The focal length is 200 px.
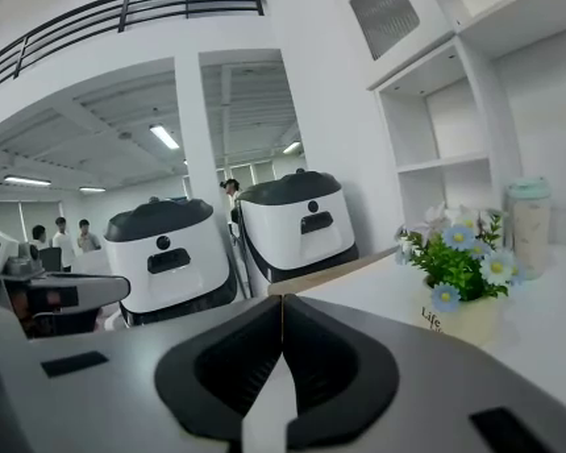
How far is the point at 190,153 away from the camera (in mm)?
1393

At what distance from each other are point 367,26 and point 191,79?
1507 millimetres

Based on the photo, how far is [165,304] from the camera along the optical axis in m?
0.714

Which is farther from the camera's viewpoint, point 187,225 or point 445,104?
point 187,225

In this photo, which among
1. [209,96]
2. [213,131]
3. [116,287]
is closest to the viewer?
[116,287]

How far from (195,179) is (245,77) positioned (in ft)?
5.641

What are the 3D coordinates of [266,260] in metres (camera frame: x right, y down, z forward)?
(-0.074, 0.152, 0.901)

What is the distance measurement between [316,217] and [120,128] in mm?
3319

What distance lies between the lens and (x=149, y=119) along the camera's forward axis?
94.59 inches

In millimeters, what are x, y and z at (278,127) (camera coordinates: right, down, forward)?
(-102, -2075, 3846)

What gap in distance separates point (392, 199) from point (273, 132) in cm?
359.9

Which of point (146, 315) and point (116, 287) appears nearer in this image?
point (116, 287)

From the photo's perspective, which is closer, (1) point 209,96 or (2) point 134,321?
(2) point 134,321

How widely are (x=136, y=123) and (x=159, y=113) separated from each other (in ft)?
1.309

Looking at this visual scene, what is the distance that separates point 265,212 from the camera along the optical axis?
873 millimetres

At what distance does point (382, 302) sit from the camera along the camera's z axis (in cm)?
36.8

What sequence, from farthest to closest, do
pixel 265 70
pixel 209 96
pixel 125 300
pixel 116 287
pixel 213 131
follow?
1. pixel 213 131
2. pixel 209 96
3. pixel 265 70
4. pixel 125 300
5. pixel 116 287

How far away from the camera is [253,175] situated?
4.163 m

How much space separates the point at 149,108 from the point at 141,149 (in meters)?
1.521

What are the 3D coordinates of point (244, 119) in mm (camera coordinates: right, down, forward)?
(-758, -2045, 3449)

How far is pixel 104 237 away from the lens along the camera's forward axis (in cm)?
66.3

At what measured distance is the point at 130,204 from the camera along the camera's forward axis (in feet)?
12.915

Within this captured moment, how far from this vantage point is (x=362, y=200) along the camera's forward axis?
1058 mm
